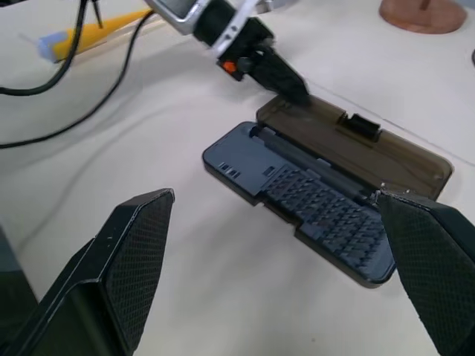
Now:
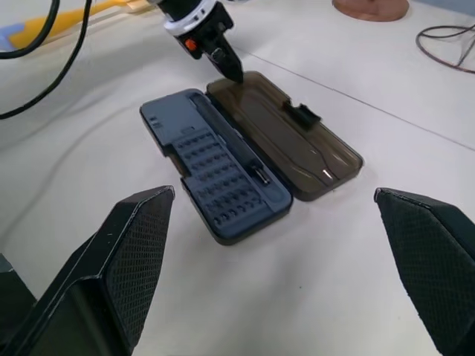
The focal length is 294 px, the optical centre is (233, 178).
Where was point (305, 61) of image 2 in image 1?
[341, 77]
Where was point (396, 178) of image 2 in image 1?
hidden
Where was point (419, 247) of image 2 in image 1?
on the gripper
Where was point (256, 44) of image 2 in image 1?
[290, 57]
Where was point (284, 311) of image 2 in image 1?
out of view
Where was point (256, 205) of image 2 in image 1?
moved
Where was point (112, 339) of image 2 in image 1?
on the gripper
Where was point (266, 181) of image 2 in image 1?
moved
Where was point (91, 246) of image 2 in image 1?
on the gripper
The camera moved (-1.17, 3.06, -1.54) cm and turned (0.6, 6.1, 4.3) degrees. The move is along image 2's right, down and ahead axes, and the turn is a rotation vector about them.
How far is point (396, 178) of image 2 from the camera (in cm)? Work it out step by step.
Match in image 1: hidden, so can't triangulate
Depth ≈ 29.5 cm
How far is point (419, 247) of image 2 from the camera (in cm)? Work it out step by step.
Match in image 1: it moves with the camera, so can't triangulate
Depth ≈ 7.7 cm
